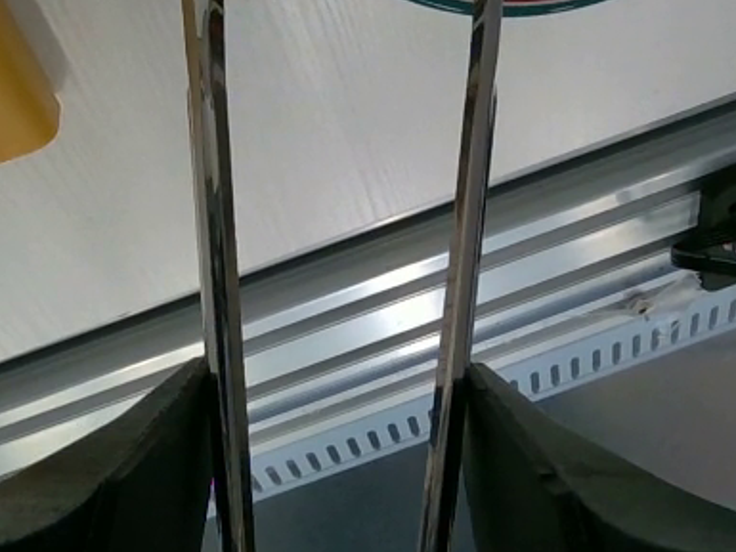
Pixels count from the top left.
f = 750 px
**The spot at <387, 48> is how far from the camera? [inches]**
around 9.5 inches

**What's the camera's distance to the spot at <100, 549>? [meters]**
around 0.074 meters

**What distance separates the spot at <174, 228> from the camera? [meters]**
around 0.266 meters

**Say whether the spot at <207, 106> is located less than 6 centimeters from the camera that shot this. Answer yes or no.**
no

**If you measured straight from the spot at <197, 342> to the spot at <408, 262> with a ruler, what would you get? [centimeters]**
around 9.3 centimeters

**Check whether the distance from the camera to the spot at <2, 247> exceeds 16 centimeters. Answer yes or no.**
yes

